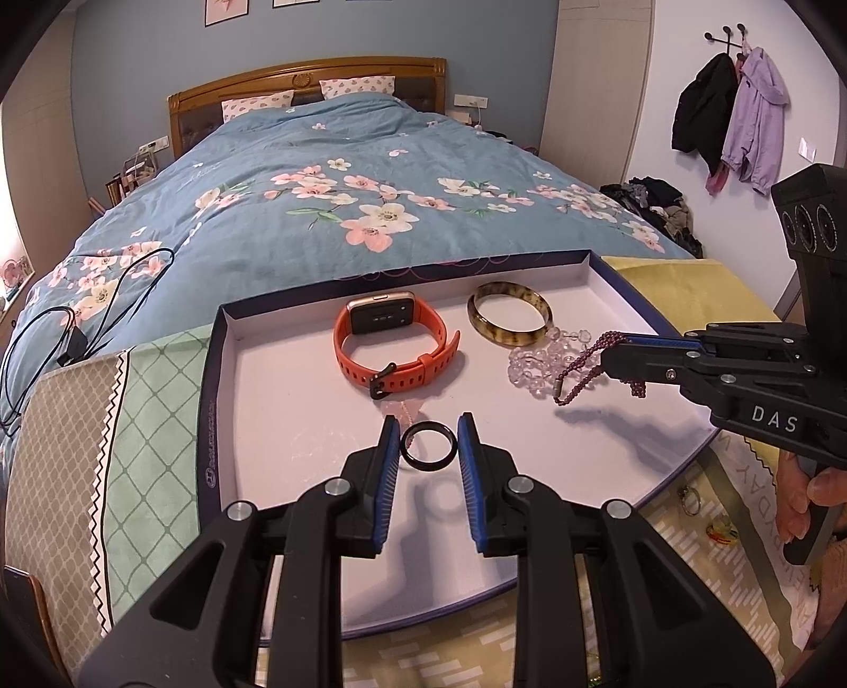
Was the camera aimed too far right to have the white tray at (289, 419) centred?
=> yes
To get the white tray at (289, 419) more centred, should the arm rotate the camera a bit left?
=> yes
